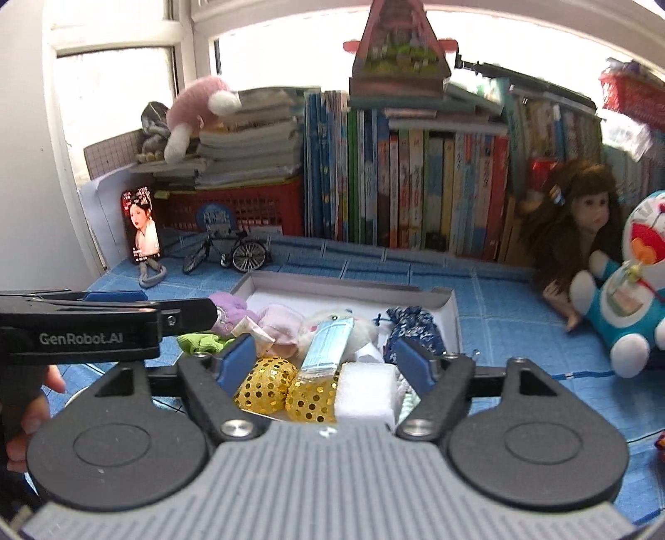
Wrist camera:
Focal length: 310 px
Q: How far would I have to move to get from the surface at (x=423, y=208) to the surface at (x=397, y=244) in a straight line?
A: 87 mm.
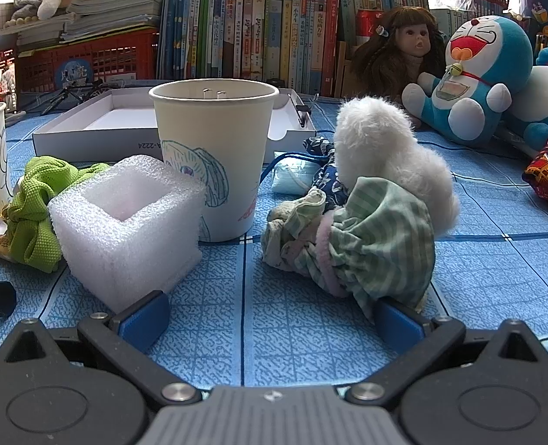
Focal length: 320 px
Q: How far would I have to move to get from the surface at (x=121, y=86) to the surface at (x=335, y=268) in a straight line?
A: 591 mm.
